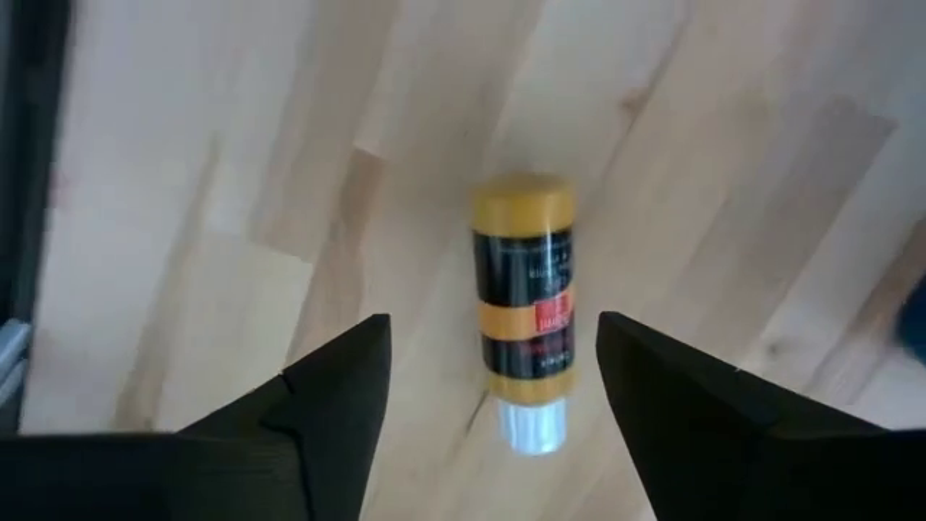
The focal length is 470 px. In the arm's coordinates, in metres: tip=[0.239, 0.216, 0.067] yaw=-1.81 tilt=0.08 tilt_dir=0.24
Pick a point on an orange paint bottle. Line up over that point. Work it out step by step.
Orange paint bottle: at (524, 307)
Where the gripper would land: (499, 278)
Error right in the picture ≈ 0.007 m
Error up in the picture ≈ -0.010 m
Picture right, in the arm's axes = (cos(yaw), sin(yaw)) = (cos(-1.81), sin(-1.81)) = (-0.237, -0.972)
Picture up, in the arm's axes = (-sin(yaw), cos(yaw)) = (0.972, -0.237)
Move = error right * picture right + error up * picture up = 0.007 * (-0.237, -0.972) + (-0.010) * (0.972, -0.237) = (-0.011, -0.004) m
Target = tip + move = (0.239, 0.216) + (-0.011, -0.004) = (0.228, 0.212) m
Length of the move = sqrt((-0.011)^2 + (-0.004)^2) = 0.012 m
Already lined up (within 0.02 m)? 0.012 < 0.02, so yes
